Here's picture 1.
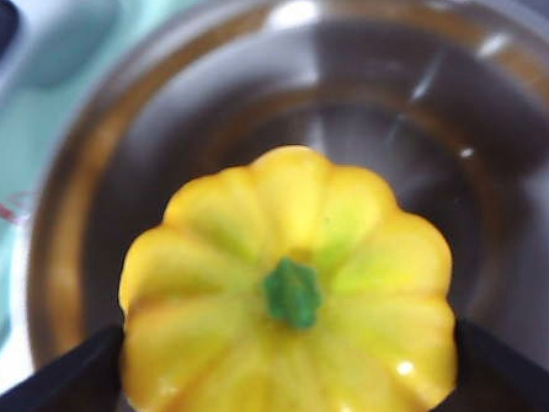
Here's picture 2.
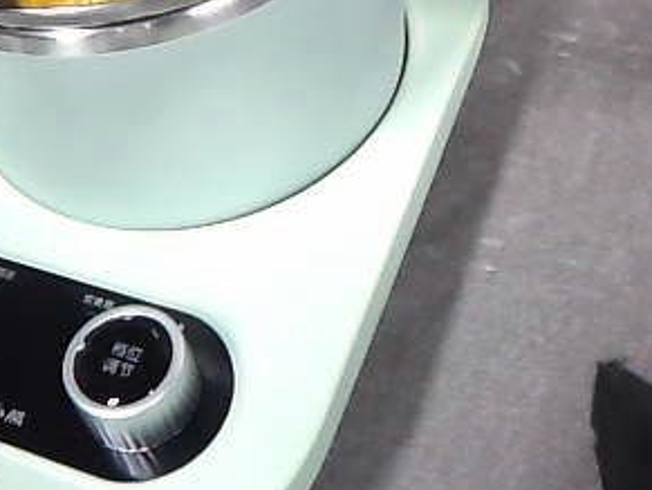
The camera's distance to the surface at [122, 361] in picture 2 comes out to 26.2 centimetres.
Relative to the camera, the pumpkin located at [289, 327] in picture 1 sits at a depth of 10.3 centimetres.
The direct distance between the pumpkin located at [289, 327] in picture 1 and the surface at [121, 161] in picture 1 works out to 7.3 centimetres.
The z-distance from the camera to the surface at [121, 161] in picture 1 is 15.0 centimetres.
